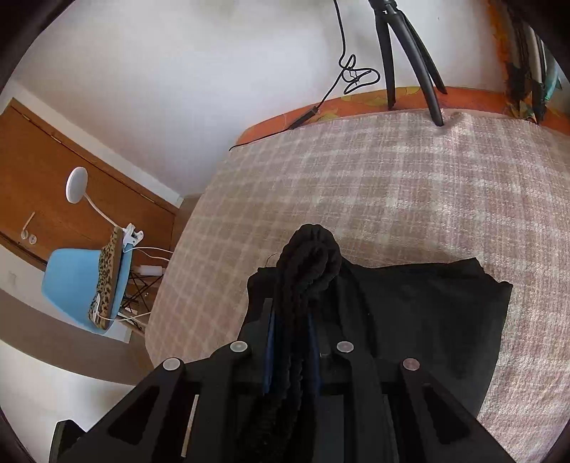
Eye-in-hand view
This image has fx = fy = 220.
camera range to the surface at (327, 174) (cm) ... 27
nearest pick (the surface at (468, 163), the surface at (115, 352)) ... surface at (468, 163)
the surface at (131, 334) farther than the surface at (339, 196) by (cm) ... 114
